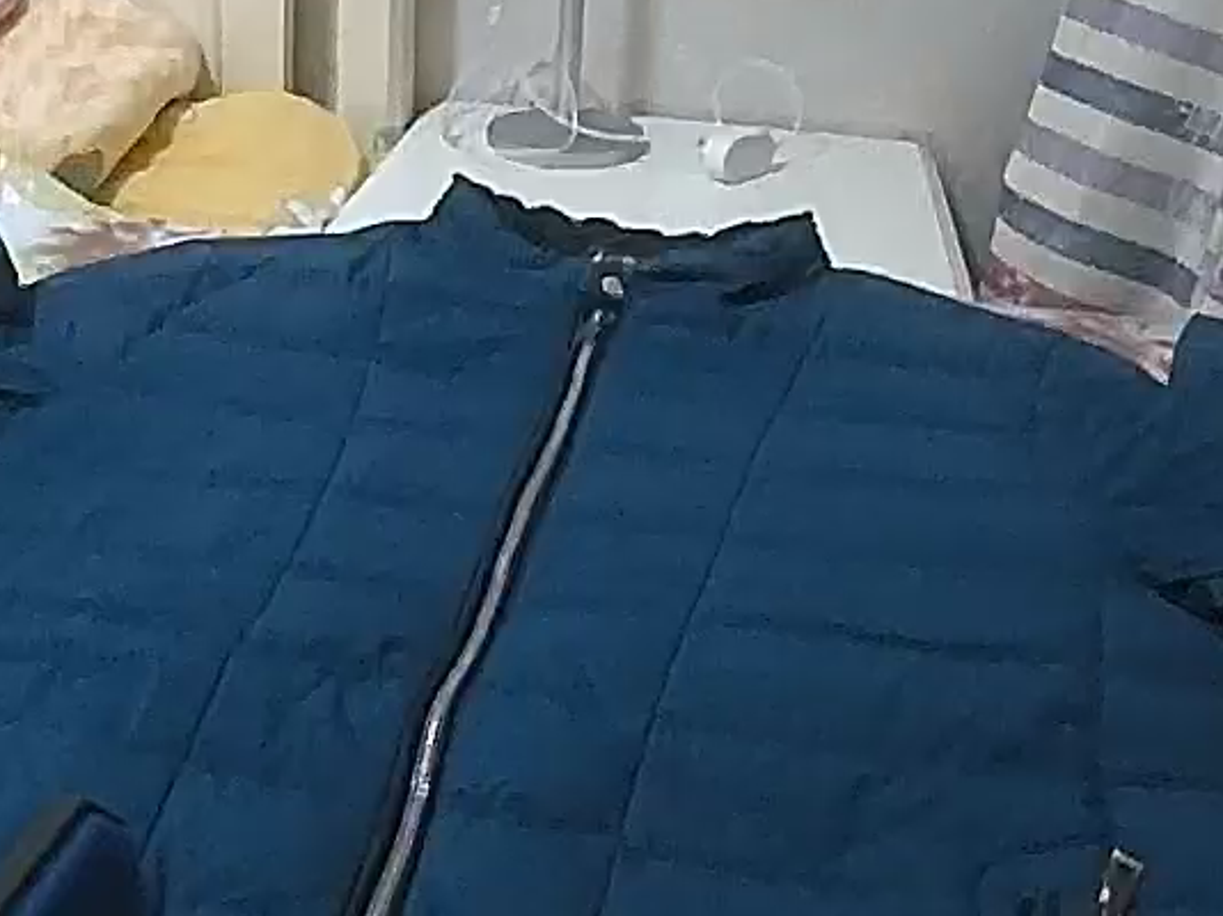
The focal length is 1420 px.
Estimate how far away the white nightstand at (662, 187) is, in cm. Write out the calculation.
Physical span ≈ 54.7 cm
Endpoints: (385, 156), (952, 221)
Apparent span = √((952 - 385)² + (221 - 156)²) = 571 px
Distance = focal length × physical span / apparent span = 1420 × 54.7 / 571 = 136.0 cm
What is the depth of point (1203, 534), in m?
0.553
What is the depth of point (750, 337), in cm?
68.0
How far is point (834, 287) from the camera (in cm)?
74.5
